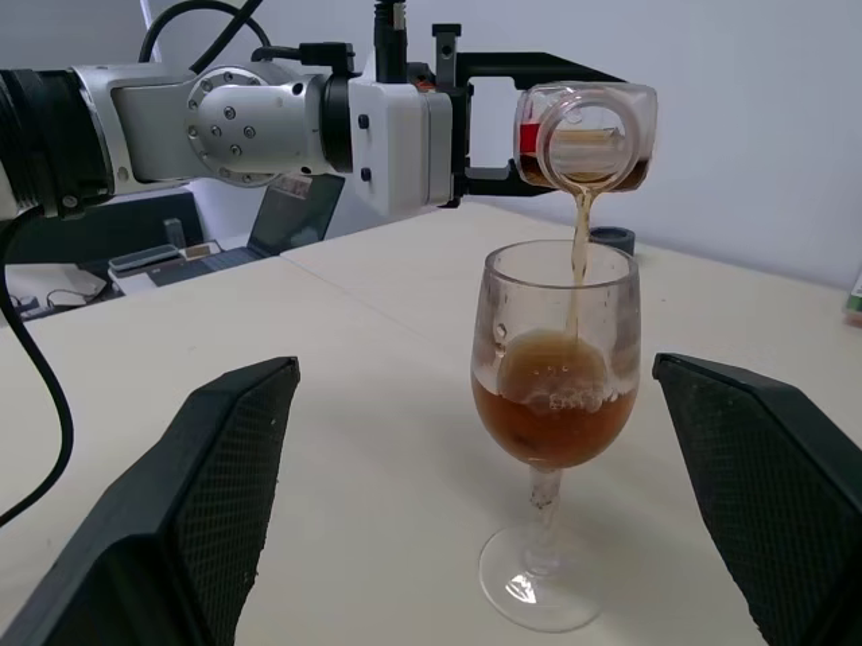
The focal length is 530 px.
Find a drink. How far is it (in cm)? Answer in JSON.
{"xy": [555, 413], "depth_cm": 20.9}
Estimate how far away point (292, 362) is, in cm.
9.7
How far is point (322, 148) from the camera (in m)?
0.254
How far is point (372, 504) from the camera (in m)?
0.339
